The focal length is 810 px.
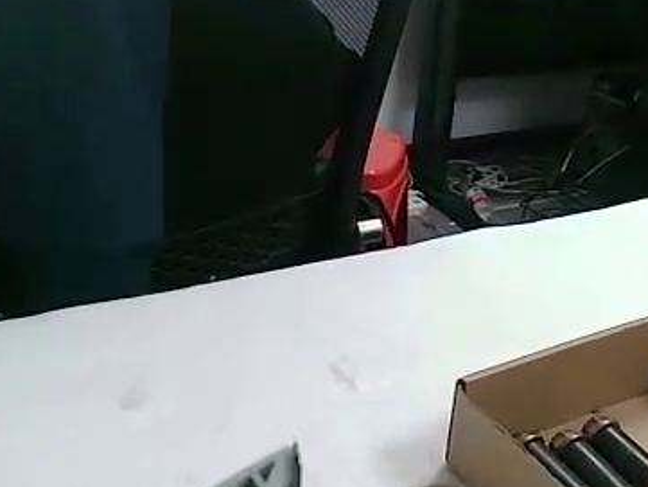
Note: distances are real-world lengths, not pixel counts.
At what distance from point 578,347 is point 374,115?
41.3 cm

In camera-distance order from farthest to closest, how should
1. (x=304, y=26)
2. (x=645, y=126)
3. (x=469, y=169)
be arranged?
(x=469, y=169) > (x=645, y=126) > (x=304, y=26)

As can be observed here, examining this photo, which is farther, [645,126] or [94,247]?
[645,126]

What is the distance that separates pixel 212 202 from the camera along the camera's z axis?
2.338 ft

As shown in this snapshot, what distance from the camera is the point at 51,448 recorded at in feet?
1.267

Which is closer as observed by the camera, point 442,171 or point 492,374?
point 492,374

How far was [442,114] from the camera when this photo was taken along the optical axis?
6.836 ft

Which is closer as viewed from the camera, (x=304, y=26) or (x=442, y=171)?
(x=304, y=26)

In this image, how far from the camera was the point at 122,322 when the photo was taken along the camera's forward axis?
18.92 inches

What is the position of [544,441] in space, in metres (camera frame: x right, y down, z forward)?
(0.109, 0.097, 0.390)

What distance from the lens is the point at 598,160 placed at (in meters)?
2.177

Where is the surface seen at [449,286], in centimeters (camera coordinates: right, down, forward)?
(8.2, 2.8, 52.4)

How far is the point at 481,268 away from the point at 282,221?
11.64 inches

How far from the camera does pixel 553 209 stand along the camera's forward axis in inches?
85.25

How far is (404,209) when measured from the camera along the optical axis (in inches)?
61.80

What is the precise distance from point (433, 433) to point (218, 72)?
326 millimetres

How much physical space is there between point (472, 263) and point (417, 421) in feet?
0.566

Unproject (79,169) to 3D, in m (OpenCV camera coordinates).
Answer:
(-0.147, -0.044, 0.499)

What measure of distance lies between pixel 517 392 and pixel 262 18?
1.124 ft

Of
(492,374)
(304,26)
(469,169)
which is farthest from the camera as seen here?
(469,169)

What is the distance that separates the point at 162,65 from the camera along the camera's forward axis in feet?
1.713

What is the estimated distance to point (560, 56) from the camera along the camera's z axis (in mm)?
2238

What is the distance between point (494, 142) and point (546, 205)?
0.311m
